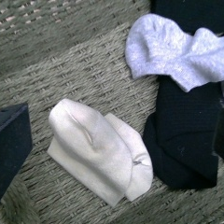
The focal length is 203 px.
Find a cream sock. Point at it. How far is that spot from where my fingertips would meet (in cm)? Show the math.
Where the fingertips would meet: at (127, 115), depth ≈ 11.2 cm
Cream sock: at (98, 150), depth ≈ 15.7 cm
Ahead = object depth − fingertip depth = 15.7 − 11.2 = 4.5 cm
Right of the fingertips ≈ -1.8 cm
Down from the fingertips ≈ 2.8 cm
Total distance = √(ahead² + right² + down²) = √(4.5² + (-1.8)² + 2.8²) = 5.6 cm
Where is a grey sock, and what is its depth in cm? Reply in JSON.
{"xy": [192, 51], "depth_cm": 19.4}
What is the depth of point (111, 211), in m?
0.190
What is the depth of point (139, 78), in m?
0.210
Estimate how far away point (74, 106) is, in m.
0.160
